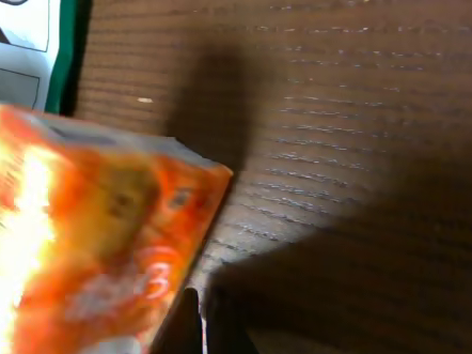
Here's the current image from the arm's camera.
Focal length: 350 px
- how much distance between gripper fingers and the small orange box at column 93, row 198
Tell me briefly.
- The small orange box lies roughly 50mm from the fingertips.
